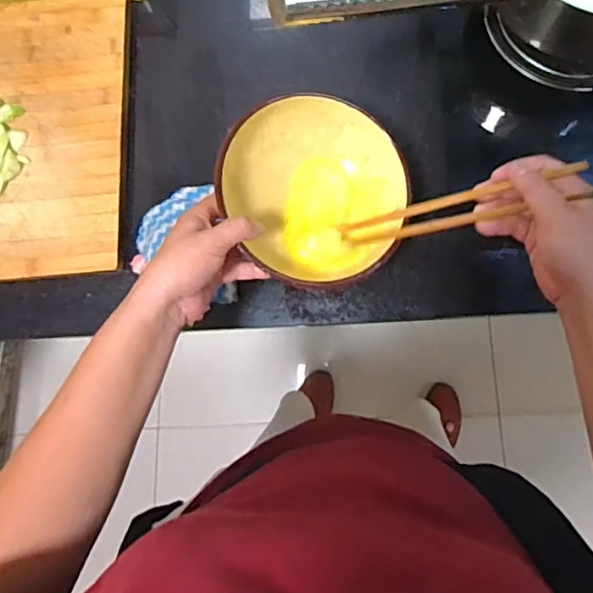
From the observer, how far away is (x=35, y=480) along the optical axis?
15.72 inches

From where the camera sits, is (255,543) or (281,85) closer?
(255,543)

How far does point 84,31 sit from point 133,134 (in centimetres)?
13.1

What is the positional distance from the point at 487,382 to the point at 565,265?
0.928m

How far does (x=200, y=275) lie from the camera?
0.441 m

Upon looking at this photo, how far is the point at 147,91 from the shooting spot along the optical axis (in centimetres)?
65.9

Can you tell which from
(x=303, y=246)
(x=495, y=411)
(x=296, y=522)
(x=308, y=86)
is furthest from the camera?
(x=495, y=411)

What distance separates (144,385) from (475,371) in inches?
38.70

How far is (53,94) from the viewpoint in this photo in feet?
2.058

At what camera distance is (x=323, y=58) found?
0.607 meters

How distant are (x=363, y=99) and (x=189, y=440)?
0.924 meters

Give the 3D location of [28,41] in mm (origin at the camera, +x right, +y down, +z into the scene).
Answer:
(-312, -300, 633)

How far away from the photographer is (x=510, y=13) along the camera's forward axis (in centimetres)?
50.5

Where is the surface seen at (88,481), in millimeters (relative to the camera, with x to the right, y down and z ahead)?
(-133, 113, 418)

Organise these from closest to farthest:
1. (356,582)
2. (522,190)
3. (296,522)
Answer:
(356,582)
(296,522)
(522,190)

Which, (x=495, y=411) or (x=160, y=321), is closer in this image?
(x=160, y=321)

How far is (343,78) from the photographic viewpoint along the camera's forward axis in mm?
609

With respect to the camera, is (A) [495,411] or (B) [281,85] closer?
(B) [281,85]

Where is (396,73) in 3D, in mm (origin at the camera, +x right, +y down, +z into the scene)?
(116, -261, 602)

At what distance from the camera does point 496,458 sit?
1270 millimetres

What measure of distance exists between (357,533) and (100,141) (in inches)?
19.22

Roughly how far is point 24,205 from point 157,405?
758mm

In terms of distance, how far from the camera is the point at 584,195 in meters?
0.398
